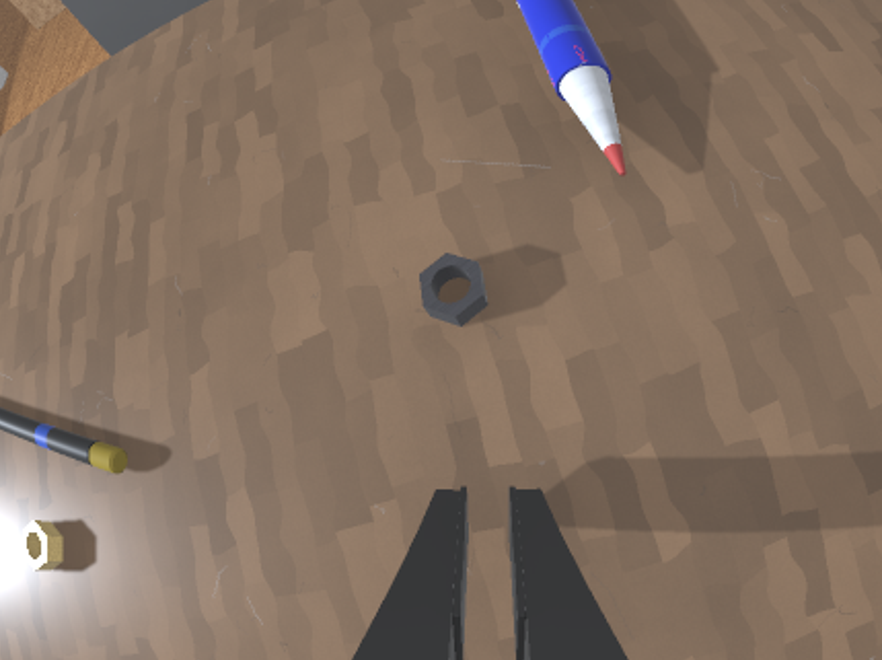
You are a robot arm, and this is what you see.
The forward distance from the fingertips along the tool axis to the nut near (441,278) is 0.040 m.
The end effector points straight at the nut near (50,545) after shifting 0.152 m to the left and 0.037 m down.
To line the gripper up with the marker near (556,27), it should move 0.021 m to the right and 0.121 m up.
